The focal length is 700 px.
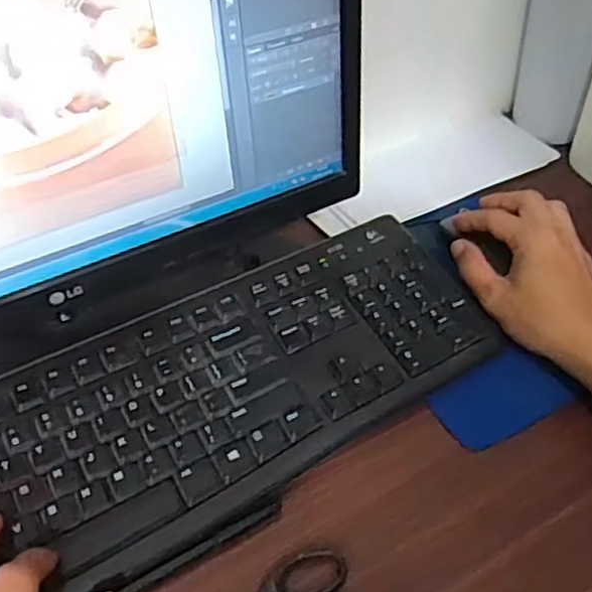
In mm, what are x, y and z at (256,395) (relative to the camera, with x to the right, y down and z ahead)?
(-25, 63, 458)

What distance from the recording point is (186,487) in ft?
1.387

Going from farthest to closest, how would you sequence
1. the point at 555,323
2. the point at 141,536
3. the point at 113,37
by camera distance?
the point at 555,323, the point at 141,536, the point at 113,37

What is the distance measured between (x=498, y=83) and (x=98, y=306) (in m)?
0.439

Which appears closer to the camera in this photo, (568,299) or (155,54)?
(155,54)

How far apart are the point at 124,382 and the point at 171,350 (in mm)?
36

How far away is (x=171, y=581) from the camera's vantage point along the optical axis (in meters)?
0.399

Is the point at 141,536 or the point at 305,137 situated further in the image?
the point at 305,137

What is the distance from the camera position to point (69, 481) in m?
0.422

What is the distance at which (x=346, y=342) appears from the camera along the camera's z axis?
0.488 metres

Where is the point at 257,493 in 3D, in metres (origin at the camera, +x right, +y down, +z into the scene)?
(-0.022, 0.117, 0.429)

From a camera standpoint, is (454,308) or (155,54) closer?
(155,54)

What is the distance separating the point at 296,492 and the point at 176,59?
264 mm

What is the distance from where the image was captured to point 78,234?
42.2 cm

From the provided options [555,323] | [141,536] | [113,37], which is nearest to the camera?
[113,37]

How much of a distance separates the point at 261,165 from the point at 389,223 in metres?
0.151

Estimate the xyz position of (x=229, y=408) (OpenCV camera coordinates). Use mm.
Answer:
(-42, 70, 453)

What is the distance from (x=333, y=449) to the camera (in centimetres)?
45.0

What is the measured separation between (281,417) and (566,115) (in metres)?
0.426

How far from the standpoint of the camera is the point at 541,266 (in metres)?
0.471

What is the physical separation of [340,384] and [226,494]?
101mm

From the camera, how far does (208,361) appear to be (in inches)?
18.62

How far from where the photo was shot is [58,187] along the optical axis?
39.6cm
